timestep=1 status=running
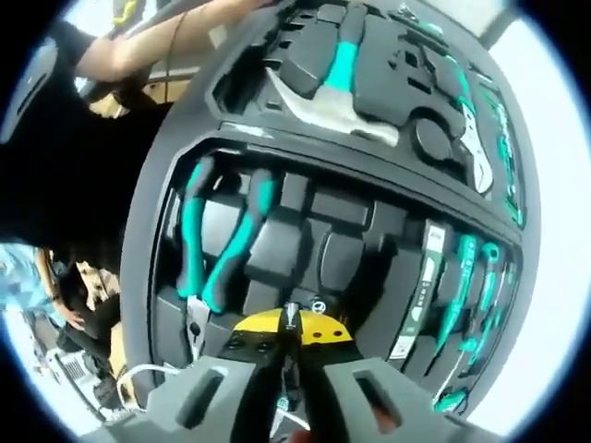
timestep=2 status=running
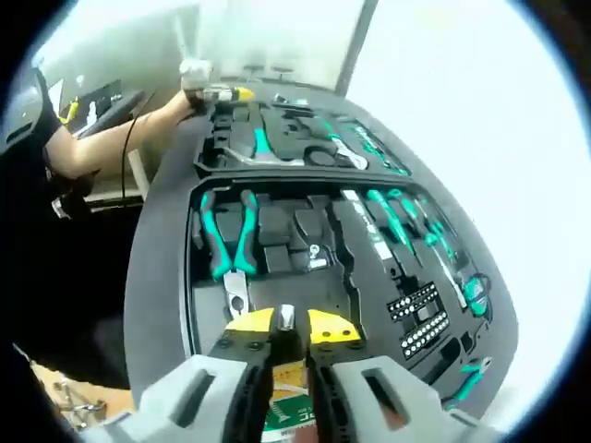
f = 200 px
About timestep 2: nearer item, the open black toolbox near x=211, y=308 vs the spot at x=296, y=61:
open black toolbox near x=211, y=308
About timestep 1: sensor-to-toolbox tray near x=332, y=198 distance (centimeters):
13.7
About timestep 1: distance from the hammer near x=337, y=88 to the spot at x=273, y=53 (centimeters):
8.3
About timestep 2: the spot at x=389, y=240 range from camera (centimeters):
20.4
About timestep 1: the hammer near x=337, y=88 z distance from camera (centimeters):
11.7
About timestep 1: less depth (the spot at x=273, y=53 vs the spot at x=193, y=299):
spot at x=193, y=299
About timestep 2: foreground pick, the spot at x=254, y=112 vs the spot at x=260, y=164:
spot at x=260, y=164
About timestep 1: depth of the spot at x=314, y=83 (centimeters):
11.6
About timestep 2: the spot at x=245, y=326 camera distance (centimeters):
8.7
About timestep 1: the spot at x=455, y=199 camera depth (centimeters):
10.5
